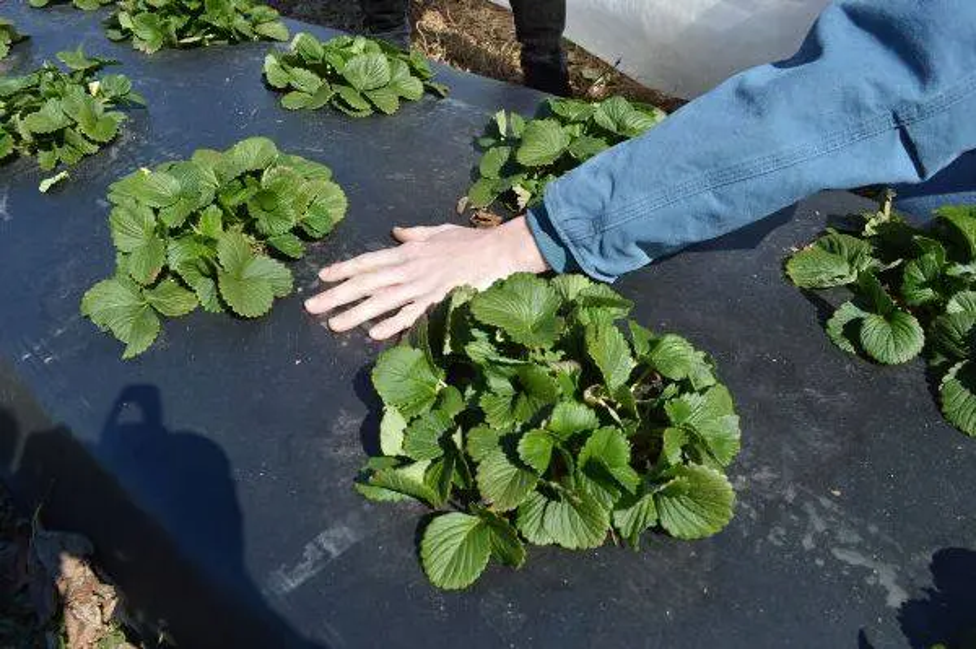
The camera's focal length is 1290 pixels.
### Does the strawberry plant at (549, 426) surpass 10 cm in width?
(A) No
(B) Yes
(B)

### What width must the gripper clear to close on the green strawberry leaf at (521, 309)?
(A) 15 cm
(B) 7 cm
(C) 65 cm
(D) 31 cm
(B)

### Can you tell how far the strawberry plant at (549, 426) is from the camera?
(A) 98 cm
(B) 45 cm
(A)

